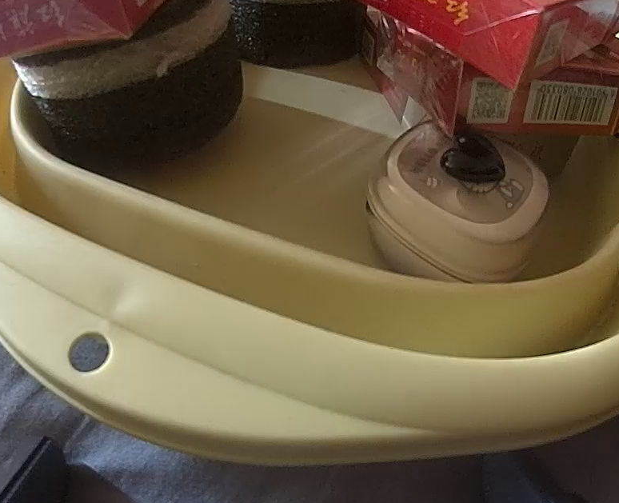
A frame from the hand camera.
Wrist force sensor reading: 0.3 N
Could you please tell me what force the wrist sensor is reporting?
0.3 N
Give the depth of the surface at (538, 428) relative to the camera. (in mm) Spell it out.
sixty-three millimetres
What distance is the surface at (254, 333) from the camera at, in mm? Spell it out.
sixty-five millimetres
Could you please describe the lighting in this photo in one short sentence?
The lighting is rather dim and uneven, with shadows inside the basin.
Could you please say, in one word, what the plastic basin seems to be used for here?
Storage
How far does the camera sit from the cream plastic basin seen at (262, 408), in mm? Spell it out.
sixty-three millimetres
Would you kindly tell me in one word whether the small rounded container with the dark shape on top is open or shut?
Shut
